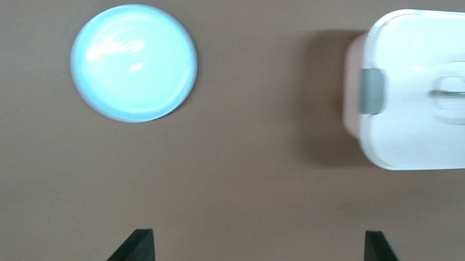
Across, is the blue plate bigger than 80 mm? Answer in JSON. Answer: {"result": true}
